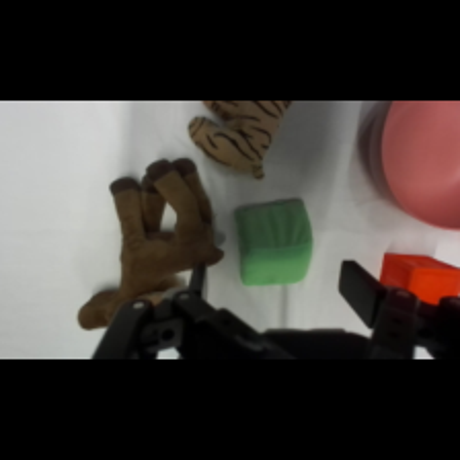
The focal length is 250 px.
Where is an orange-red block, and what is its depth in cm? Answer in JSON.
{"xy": [424, 274], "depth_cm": 27.2}
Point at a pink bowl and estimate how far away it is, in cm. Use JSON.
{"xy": [426, 159], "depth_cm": 28.6}
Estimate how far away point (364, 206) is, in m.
0.30
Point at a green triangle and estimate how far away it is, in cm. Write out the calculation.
Position in the image: (274, 243)
Edges: (270, 203), (279, 284)
Size in pixels = sqrt((279 - 270)**2 + (284 - 203)**2) = 81 px
Actual size ~ 9.9 cm
Distance = focal length * actual size / size in pixels = 250 * 9.9 / 81 = 30.6 cm
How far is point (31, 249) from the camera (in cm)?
31.9
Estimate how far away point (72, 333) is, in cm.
34.6
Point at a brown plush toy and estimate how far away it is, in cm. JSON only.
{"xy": [155, 241], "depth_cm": 26.9}
